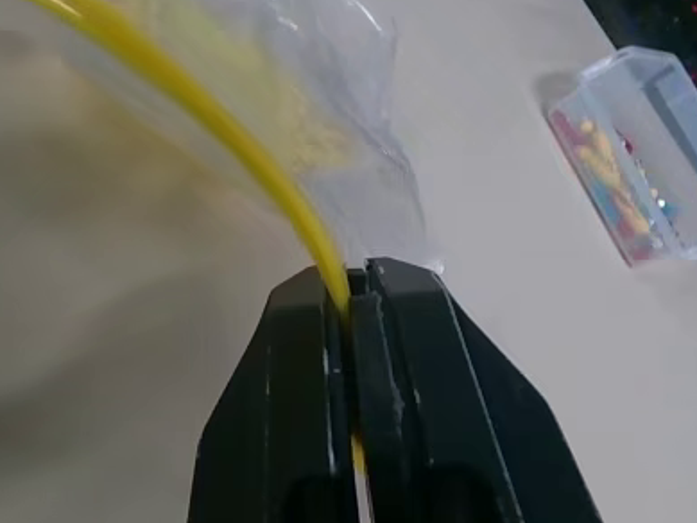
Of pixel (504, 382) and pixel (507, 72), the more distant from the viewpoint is pixel (507, 72).
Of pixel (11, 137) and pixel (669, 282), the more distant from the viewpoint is pixel (669, 282).
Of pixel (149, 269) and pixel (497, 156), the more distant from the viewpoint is pixel (497, 156).
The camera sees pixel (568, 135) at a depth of 33 cm.
